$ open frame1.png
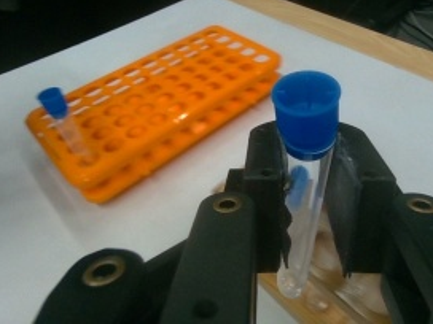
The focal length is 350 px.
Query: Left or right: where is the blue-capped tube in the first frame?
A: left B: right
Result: A
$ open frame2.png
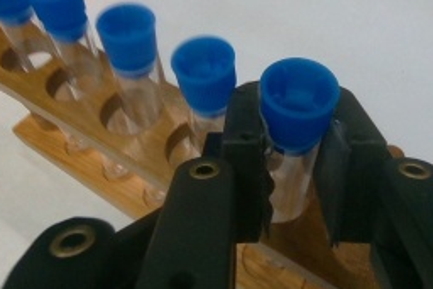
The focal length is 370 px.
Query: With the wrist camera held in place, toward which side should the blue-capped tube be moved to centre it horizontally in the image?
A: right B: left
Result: B
